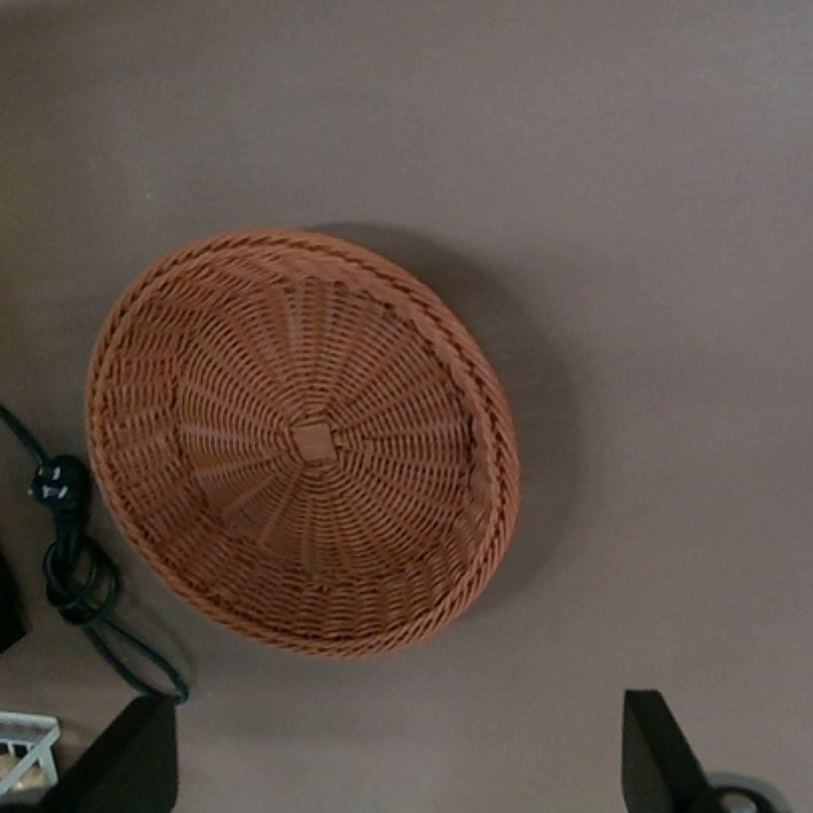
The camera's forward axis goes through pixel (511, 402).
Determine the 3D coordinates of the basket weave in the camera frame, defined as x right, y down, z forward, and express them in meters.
(-0.142, 0.021, 0.529)
